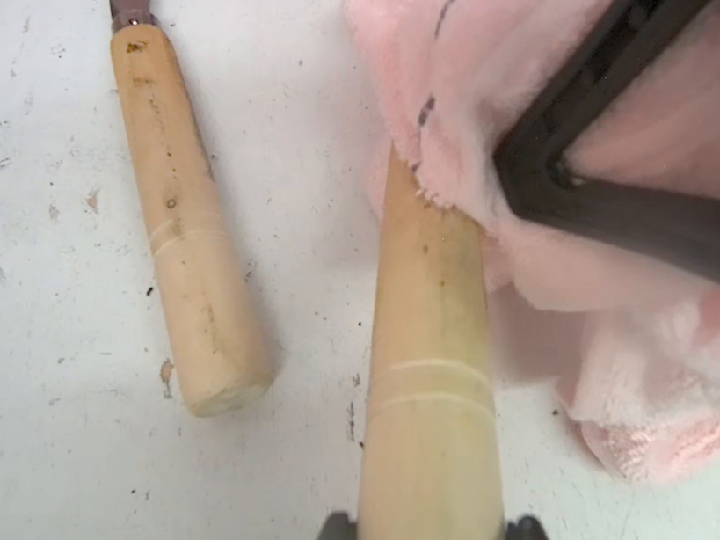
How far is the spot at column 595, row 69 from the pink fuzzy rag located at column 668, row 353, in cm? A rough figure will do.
6 centimetres.
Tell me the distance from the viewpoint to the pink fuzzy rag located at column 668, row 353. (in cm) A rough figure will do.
11 centimetres.
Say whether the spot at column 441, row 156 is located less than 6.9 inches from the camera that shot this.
Yes.
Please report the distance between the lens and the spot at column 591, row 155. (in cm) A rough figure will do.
10 centimetres.
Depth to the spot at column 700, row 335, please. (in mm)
106 millimetres.
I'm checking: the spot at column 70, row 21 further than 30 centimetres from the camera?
No.
